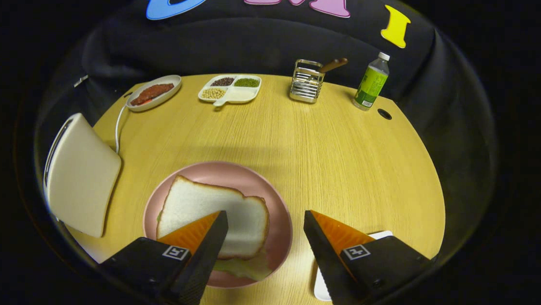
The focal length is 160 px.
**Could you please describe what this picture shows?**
A gripper reaches over a light tabletop holding a plate of sliced bread, with dishes of food, a bottle and a handled metal utensil further back.

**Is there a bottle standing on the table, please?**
Yes, there is a bottle standing towards the back right of the table.

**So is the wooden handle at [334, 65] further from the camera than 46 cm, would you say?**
Nope

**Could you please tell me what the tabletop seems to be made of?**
It seems to be made of light-coloured wood.

